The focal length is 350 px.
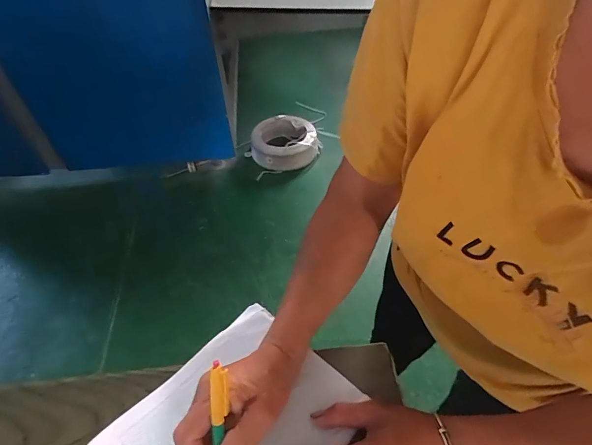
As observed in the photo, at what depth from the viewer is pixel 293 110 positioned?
7.421ft

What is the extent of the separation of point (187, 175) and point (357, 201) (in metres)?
1.590

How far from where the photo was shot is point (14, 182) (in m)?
1.757

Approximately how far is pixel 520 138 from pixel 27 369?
61.07 inches

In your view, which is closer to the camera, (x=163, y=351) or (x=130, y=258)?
(x=163, y=351)

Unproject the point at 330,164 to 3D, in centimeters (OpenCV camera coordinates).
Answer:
(18.3, -30.6, 187.3)

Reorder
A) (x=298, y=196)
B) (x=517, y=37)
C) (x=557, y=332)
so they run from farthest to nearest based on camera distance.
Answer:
(x=298, y=196)
(x=557, y=332)
(x=517, y=37)

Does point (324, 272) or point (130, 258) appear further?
point (130, 258)

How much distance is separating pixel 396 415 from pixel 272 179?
1.566 meters

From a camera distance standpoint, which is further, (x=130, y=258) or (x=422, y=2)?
(x=130, y=258)

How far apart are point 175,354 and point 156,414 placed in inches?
38.40

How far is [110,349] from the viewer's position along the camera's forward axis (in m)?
1.158

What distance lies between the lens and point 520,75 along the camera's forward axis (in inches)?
7.59

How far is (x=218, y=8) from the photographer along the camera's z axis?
1317 mm

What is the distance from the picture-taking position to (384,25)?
0.246 metres

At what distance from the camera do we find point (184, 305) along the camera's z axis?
134.4 centimetres

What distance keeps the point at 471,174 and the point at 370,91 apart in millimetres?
99

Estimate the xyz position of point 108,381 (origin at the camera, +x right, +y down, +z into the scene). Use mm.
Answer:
(-193, 163, 364)

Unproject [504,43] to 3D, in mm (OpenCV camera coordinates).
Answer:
(114, -98, 193)

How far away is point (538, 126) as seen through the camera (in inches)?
7.76

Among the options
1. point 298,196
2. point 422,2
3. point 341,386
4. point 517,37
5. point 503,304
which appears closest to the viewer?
point 517,37

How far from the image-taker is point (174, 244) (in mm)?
1590

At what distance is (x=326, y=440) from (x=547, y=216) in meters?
0.262
